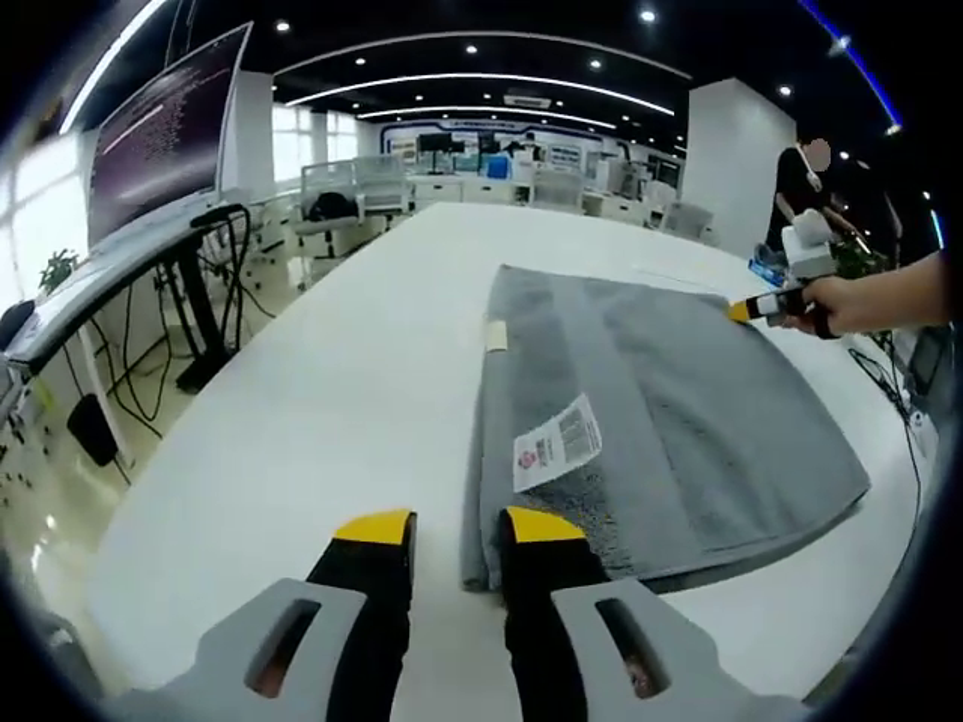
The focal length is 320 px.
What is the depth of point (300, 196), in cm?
212.4
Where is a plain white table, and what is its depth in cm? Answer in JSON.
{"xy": [331, 391], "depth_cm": 19.1}
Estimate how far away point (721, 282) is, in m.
0.499
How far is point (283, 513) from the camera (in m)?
0.119
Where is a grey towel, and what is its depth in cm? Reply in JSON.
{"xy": [662, 408], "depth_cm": 18.4}
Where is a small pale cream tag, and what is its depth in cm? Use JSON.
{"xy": [494, 334], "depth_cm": 24.9}
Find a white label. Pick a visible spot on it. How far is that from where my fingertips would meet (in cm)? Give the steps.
Where the fingertips would meet: at (467, 489), depth ≈ 12.4 cm
White label: at (557, 442), depth ≈ 13.8 cm
Ahead = object depth - fingertip depth = 13.8 - 12.4 = 1.4 cm
Right of the fingertips ≈ 4.0 cm
Down from the fingertips ≈ -1.6 cm
Total distance = √(ahead² + right² + down²) = √(1.4² + 4.0² + (-1.6)²) = 4.5 cm
